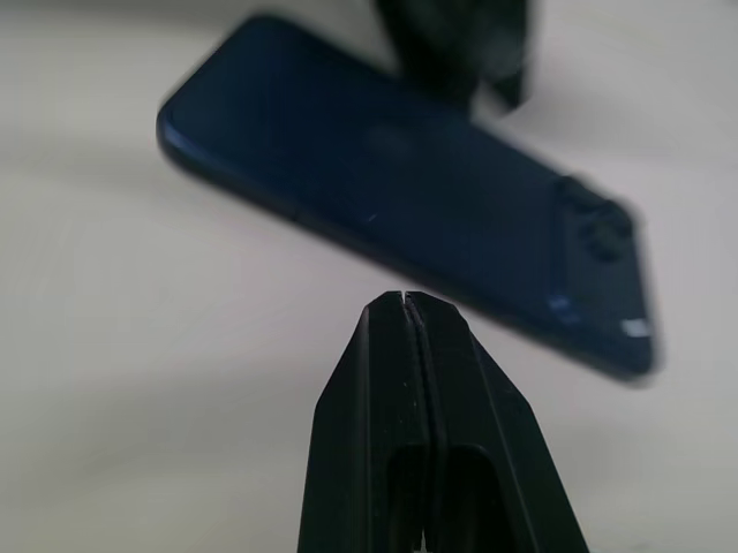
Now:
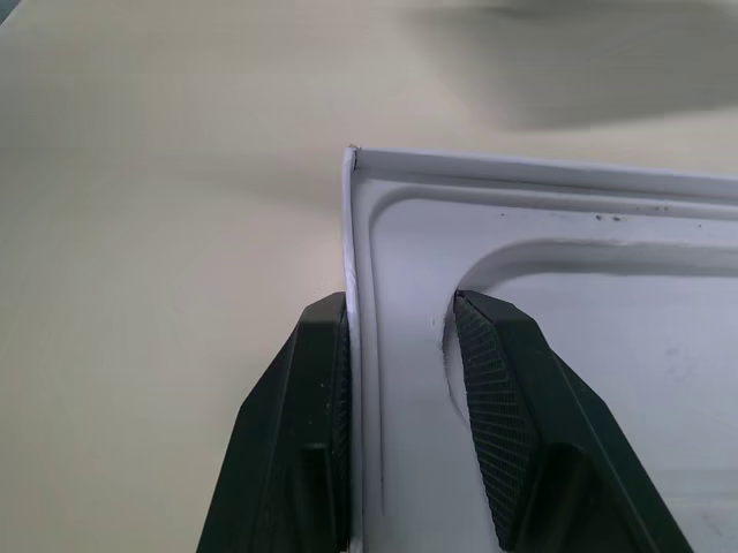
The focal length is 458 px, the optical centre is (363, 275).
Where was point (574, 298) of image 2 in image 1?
out of view
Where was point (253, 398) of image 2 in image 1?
on the gripper
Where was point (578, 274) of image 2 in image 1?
out of view
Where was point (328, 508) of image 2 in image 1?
on the gripper
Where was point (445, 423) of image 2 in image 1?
out of view
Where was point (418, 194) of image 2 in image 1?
out of view
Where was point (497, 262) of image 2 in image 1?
out of view
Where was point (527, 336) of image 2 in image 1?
on the gripper
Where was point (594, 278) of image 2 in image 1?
out of view
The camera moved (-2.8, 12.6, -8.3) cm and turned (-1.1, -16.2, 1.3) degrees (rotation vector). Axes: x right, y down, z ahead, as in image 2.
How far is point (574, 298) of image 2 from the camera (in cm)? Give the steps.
Same point in image 1: out of view, so can't triangulate
Estimated depth ≈ 11.1 cm
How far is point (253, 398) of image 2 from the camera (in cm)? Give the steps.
Same point in image 1: it moves with the camera, so can't triangulate
Estimated depth ≈ 6.6 cm
